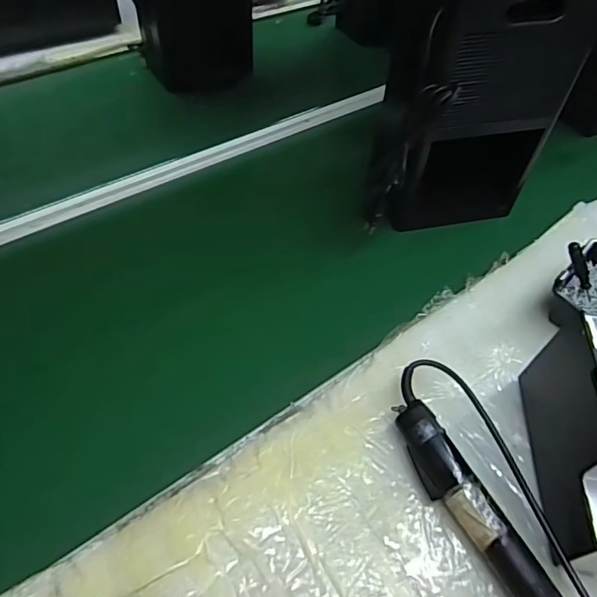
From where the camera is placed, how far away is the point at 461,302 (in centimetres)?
64.1

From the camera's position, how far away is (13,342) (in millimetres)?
710

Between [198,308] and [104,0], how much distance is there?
692 mm

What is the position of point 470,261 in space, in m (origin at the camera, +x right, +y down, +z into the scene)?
(0.247, -0.058, 0.721)

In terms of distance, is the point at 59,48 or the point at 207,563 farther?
the point at 59,48

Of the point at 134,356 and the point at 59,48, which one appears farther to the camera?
the point at 59,48

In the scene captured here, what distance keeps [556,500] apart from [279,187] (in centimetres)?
55.7

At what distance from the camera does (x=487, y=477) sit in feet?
1.708

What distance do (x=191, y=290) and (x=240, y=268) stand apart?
0.090m

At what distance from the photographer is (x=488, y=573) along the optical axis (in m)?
0.465

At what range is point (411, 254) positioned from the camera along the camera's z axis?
0.747m

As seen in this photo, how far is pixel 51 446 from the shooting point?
736 mm

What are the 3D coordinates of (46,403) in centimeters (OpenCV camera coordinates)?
(-36.5, 14.7, 73.8)

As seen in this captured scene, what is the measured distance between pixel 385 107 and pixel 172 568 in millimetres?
587

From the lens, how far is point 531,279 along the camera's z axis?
0.681 m

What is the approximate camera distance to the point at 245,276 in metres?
0.840

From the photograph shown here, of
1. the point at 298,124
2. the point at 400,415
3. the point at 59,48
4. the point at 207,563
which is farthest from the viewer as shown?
the point at 59,48

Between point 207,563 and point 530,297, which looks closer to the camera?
point 207,563

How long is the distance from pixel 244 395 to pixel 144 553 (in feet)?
1.273

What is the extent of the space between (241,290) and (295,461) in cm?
38.8

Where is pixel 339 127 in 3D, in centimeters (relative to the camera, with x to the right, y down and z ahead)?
(6.6, -27.6, 76.9)

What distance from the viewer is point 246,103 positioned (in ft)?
3.211

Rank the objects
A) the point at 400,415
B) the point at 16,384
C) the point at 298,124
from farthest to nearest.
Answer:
the point at 298,124 > the point at 16,384 > the point at 400,415
